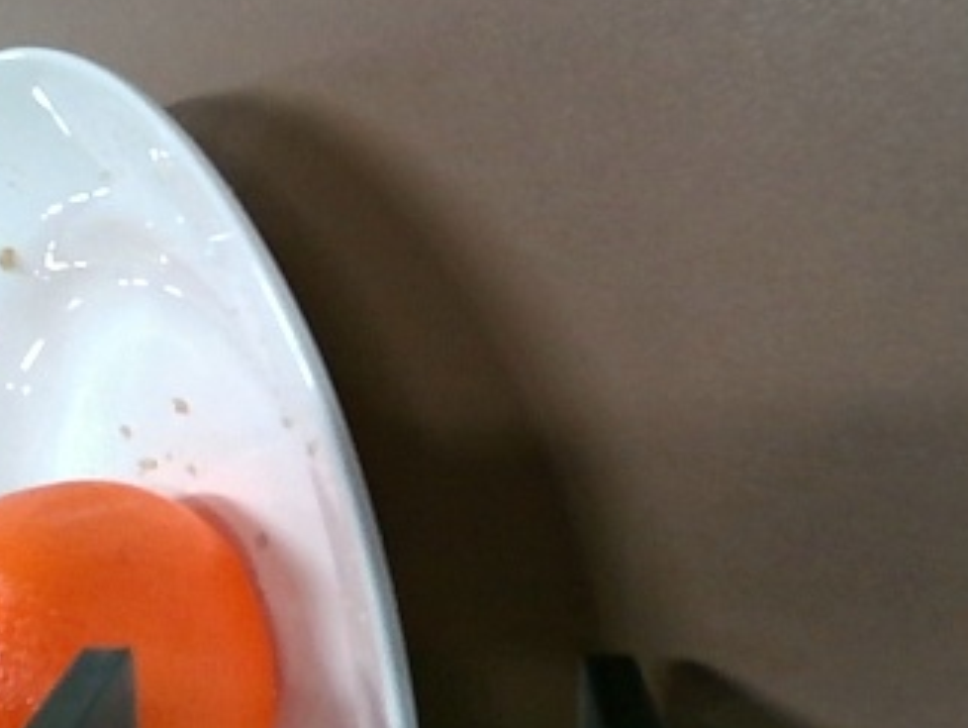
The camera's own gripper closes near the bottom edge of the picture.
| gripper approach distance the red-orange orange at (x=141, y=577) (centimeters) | 3.5 |
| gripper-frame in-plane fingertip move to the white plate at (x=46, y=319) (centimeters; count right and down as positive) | [-7.7, -4.2] |
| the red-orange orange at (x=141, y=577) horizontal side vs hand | left |
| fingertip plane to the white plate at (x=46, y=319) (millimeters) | 103 |
